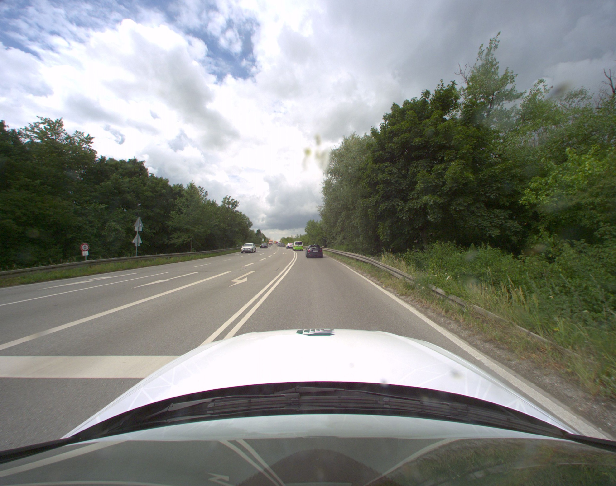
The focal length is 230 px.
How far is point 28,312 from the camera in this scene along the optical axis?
541 centimetres

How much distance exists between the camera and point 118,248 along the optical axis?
26274mm

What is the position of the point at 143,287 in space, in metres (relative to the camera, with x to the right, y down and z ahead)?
(-6.21, 1.69, 8.51)

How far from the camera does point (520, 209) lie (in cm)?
1180

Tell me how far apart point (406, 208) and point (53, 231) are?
1138 inches

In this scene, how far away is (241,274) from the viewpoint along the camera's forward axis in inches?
468

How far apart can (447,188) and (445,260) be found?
333cm

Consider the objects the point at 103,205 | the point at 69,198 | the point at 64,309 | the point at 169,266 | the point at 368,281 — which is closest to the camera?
the point at 64,309

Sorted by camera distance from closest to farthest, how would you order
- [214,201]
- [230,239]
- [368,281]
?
1. [368,281]
2. [230,239]
3. [214,201]

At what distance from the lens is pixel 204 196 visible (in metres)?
49.9

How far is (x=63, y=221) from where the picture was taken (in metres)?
21.1

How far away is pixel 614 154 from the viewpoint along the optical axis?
22.6 feet

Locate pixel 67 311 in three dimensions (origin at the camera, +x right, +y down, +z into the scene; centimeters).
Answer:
(-582, 164, 548)

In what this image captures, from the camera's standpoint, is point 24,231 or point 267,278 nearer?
point 267,278

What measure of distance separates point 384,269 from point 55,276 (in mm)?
15391

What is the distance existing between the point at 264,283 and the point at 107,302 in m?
4.62

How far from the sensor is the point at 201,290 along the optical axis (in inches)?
308

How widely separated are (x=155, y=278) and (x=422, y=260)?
520 inches

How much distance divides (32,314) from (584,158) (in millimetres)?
16118

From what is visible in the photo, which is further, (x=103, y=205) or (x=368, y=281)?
(x=103, y=205)

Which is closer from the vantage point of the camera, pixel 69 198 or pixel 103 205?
pixel 69 198

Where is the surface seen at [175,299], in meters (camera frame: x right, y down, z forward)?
(-3.85, 1.62, 6.49)

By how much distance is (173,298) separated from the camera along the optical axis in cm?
658
